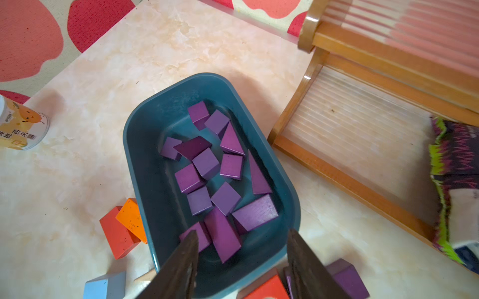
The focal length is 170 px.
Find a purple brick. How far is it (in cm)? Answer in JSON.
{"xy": [190, 148], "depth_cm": 25.2}
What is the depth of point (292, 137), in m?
0.270
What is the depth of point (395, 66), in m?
0.118
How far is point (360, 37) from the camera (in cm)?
12.6
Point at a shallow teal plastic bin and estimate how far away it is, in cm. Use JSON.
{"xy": [158, 119], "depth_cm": 27.1}
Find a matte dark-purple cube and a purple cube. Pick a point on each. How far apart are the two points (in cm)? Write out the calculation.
Matte dark-purple cube: at (198, 112), depth: about 26.9 cm
Purple cube: at (227, 241), depth: about 20.7 cm
Difference across the image: about 16.7 cm
Depth difference = 26.9 - 20.7 = 6.2 cm
Distance = sqrt(difference across the image^2 + depth difference^2) = sqrt(16.7^2 + 6.2^2) = 17.8 cm
